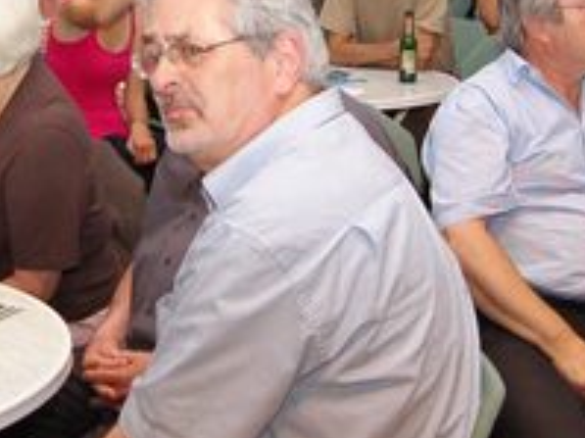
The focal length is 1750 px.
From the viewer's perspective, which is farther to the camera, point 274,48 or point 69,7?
point 69,7

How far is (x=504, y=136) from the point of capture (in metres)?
3.61

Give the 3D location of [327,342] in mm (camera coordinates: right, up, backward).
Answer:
(44, -155, -2212)

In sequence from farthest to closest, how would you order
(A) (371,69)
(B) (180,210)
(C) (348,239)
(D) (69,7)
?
(A) (371,69) > (D) (69,7) > (B) (180,210) > (C) (348,239)

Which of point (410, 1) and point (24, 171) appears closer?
point (24, 171)

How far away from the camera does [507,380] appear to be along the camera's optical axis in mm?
3434

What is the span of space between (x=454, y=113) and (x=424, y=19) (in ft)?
10.9

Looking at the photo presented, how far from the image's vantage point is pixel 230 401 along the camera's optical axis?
2.20 m

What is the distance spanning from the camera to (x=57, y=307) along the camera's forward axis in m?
3.66

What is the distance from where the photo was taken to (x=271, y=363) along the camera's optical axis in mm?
2190

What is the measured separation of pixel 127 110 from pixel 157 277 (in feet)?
9.11

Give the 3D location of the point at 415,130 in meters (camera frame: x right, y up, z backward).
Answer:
(0.48, 0.34, -6.80)

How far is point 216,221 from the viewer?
88.6 inches

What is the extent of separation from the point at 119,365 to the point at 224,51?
3.45 ft

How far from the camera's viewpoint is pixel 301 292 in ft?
7.16

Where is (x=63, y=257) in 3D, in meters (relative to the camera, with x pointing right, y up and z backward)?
(-0.46, -0.08, -3.52)

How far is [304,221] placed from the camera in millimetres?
2199

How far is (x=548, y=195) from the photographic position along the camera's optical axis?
364 centimetres

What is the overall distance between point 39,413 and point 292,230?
1.31 meters

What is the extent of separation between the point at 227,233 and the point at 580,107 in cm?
166

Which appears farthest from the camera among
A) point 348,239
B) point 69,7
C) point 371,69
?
point 371,69

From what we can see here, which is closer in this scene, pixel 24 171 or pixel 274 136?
pixel 274 136

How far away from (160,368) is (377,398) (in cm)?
28
